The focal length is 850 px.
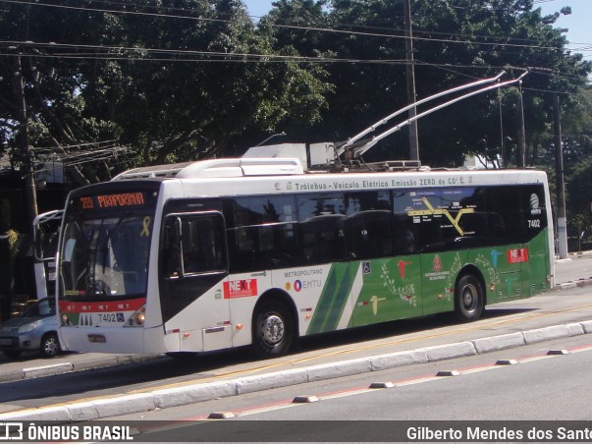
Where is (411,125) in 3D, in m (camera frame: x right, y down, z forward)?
(3.26, -2.72, 23.97)

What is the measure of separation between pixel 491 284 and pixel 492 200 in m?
1.84

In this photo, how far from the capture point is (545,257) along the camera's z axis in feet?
65.3

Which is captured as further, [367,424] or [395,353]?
[395,353]

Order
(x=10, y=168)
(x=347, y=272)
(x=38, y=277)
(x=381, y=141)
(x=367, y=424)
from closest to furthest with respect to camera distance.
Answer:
(x=367, y=424)
(x=347, y=272)
(x=38, y=277)
(x=10, y=168)
(x=381, y=141)

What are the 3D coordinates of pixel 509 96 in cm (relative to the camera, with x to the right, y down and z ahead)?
(932, -548, 3722)

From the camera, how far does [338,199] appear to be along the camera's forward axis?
15.7m

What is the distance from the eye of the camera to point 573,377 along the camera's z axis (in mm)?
10823

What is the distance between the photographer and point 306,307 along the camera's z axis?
49.0 feet

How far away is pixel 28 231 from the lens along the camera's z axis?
2848 centimetres

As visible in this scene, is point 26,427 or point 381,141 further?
point 381,141

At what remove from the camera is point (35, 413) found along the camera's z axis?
374 inches

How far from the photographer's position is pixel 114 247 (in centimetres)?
1313

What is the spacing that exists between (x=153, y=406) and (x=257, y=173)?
212 inches

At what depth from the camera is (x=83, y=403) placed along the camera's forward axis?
389 inches

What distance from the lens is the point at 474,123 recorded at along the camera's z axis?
37.3 meters

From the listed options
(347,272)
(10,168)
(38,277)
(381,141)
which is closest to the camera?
(347,272)

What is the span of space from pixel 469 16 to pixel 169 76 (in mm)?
18357

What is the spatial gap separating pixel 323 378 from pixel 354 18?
28207 mm

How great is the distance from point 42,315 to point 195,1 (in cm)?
1000

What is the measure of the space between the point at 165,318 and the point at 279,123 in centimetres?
1940

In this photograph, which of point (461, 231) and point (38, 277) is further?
point (38, 277)

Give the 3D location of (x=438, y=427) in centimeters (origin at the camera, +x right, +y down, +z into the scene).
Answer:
(139, 201, 832)
